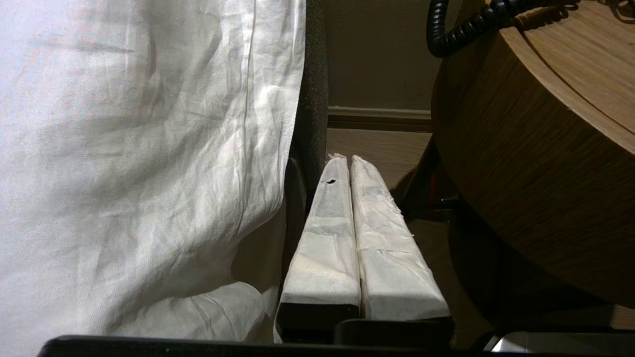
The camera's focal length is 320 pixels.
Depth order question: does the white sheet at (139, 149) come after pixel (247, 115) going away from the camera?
No

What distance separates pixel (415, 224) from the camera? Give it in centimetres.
79.1 cm from the camera.

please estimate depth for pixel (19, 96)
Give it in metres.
Looks like 0.127 m.

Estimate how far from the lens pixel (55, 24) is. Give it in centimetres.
It's about 13.8 cm away.

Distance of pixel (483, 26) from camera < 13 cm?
No

